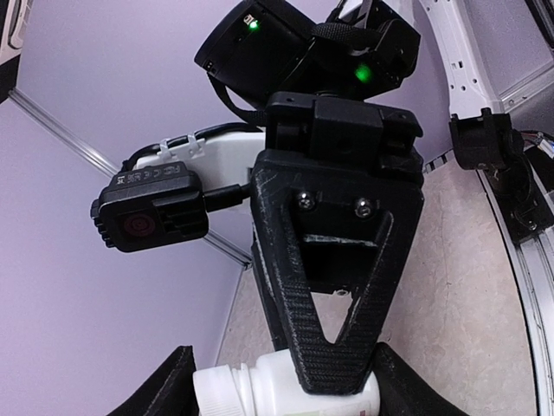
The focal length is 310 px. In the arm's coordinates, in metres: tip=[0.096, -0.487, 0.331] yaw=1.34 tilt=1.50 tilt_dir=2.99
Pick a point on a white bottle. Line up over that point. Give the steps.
White bottle: at (266, 389)
Spot straight below the gripper: below the picture
Offset right in the picture ≈ 0.005 m
Offset up in the picture ≈ -0.016 m (measured parallel to the ground, though from here the point appears above the landing spot)
Picture right, in the arm's axes = (cos(yaw), sin(yaw)) = (cos(1.34), sin(1.34)) = (0.229, 0.973)
Picture up, in the arm's axes = (-sin(yaw), cos(yaw)) = (-0.973, 0.229)
Move = offset right * picture right + offset up * picture up = 0.005 * (0.229, 0.973) + (-0.016) * (-0.973, 0.229) = (0.017, 0.001) m
Target = tip + move = (0.096, -0.487) + (0.017, 0.001) = (0.113, -0.486) m
Length of the move = sqrt(0.017^2 + 0.001^2) = 0.017 m
Lined up already (within 0.02 m)? 0.017 < 0.02, so yes
